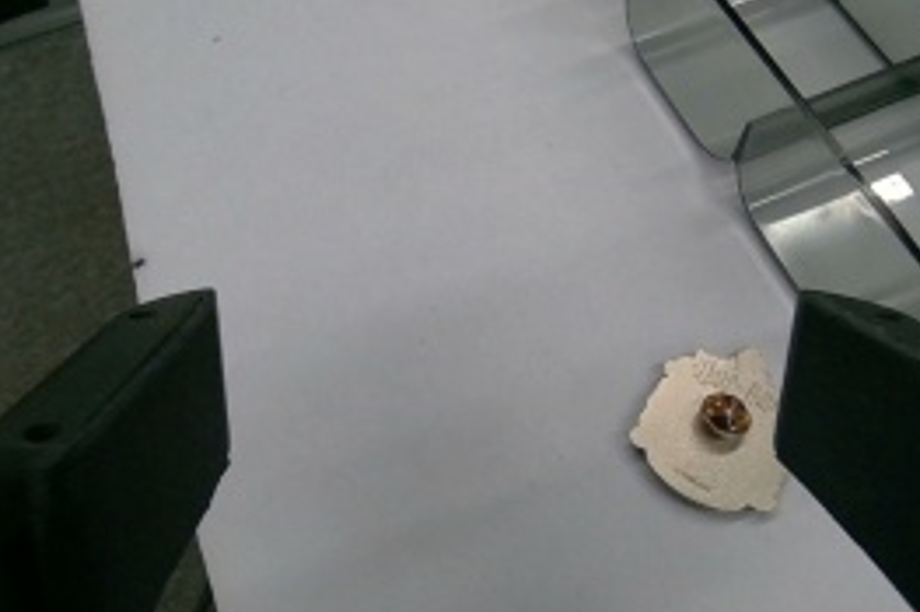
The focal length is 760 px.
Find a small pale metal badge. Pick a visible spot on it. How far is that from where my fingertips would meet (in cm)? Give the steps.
Where the fingertips would meet: at (519, 379), depth ≈ 11.4 cm
Small pale metal badge: at (704, 428), depth ≈ 17.3 cm
Forward = object depth − fingertip depth = 17.3 − 11.4 = 5.9 cm
Right of the fingertips ≈ 4.7 cm
Down from the fingertips ≈ 1.5 cm
Straight-line distance = √(forward² + right² + down²) = √(5.9² + 4.7² + 1.5²) = 7.7 cm
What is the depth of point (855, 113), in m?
0.192
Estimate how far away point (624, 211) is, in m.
0.201
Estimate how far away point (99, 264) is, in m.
1.038
